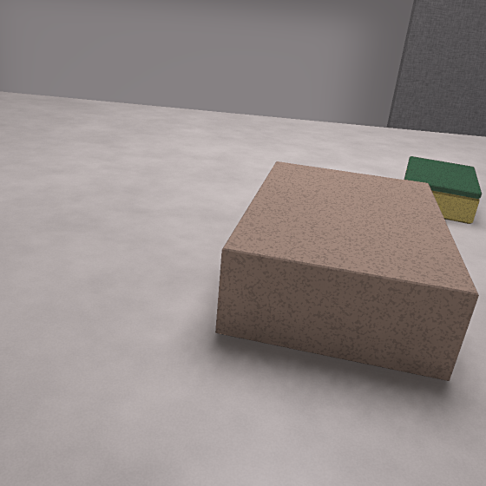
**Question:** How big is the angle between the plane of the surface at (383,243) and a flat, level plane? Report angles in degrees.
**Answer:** Approximately 0 degrees

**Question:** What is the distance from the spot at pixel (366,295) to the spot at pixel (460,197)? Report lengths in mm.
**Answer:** Approximately 274 mm

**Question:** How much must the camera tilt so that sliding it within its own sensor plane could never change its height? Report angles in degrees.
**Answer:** Approximately 65 degrees

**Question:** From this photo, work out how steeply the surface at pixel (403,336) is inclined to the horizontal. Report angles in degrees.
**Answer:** Approximately 90 degrees

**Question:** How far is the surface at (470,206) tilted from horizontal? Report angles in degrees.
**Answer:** Approximately 89 degrees

